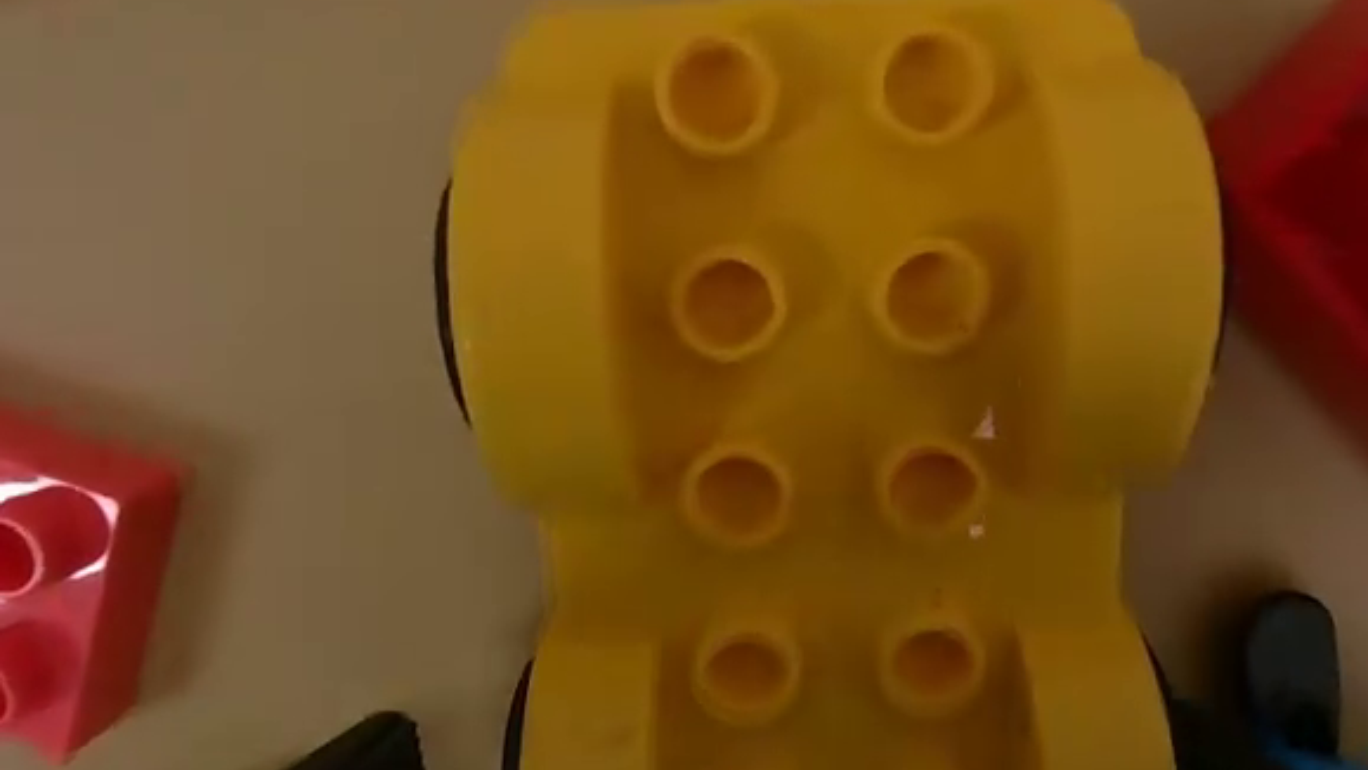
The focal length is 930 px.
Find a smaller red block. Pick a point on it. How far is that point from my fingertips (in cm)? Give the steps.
Where the fingertips would meet: pixel (781, 759), depth: about 9.5 cm
Smaller red block: pixel (74, 582), depth: about 9.7 cm
Ahead = object depth - fingertip depth = 9.7 - 9.5 = 0.2 cm
Right of the fingertips: about -7.5 cm
Down from the fingertips: about -1.8 cm
Straight-line distance = sqrt(ahead^2 + right^2 + down^2) = sqrt(0.2^2 + (-7.5)^2 + (-1.8)^2) = 7.7 cm
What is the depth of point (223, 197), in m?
0.100
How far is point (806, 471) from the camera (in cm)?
7.4
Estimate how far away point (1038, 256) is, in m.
0.067
